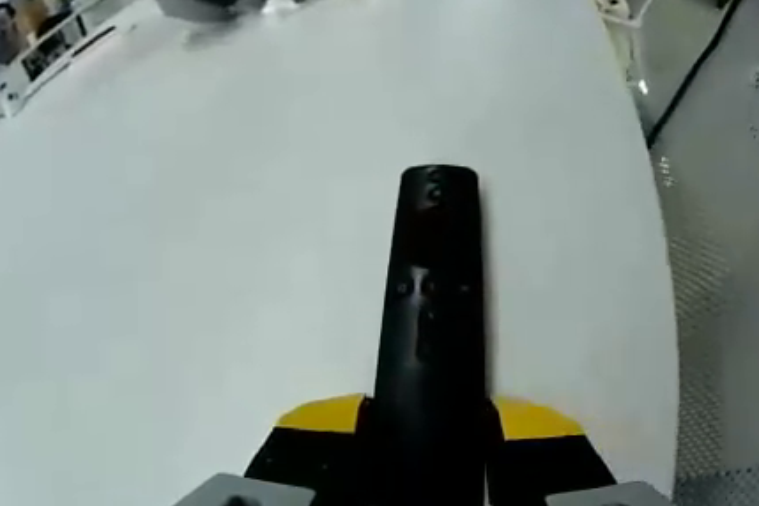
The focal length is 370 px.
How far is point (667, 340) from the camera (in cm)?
13.2
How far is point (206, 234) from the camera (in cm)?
17.1
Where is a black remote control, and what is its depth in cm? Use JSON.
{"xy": [427, 411], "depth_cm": 10.0}
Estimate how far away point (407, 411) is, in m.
0.10
